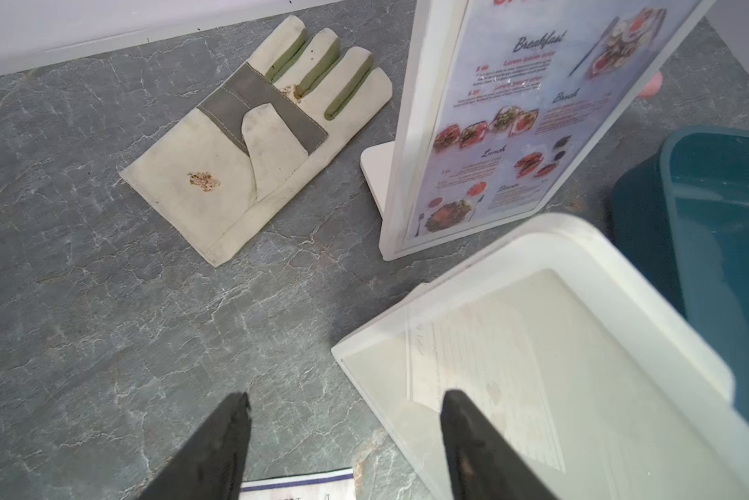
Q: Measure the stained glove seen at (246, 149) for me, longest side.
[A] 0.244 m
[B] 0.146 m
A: [A]
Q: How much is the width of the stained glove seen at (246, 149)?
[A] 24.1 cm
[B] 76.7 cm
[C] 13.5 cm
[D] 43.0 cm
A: [C]
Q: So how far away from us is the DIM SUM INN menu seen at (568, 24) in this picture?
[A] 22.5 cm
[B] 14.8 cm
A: [B]
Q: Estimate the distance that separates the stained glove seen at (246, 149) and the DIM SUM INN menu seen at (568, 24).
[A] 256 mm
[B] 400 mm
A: [A]
